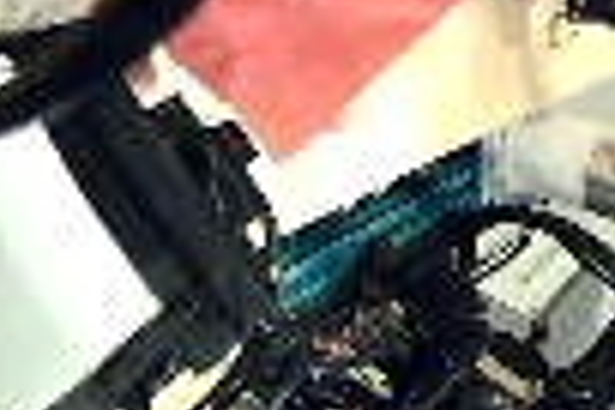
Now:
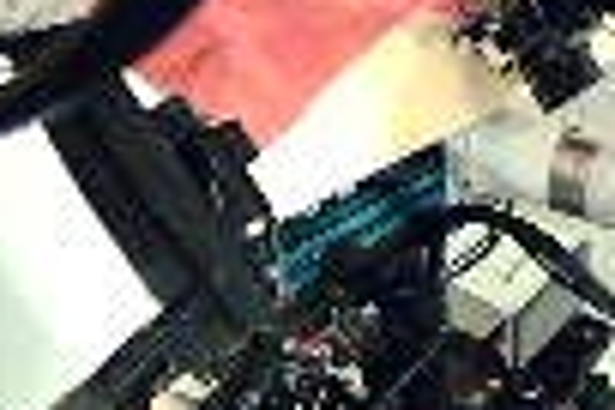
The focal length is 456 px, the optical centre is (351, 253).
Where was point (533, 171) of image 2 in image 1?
[570, 171]
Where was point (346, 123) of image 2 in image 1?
[388, 119]
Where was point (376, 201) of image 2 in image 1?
[409, 201]
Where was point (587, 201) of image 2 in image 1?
out of view
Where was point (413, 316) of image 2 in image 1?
[443, 317]
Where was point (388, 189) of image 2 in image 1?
[422, 189]
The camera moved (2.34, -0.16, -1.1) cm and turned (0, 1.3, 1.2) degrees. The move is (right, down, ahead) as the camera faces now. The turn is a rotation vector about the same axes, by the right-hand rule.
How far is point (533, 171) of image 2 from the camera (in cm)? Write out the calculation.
Match in image 1: (570, 171)
Lens distortion: too large to triangulate
Estimated depth ≈ 45.0 cm
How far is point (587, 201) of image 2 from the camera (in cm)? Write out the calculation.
Match in image 1: out of view, so can't triangulate
Estimated depth ≈ 41.1 cm
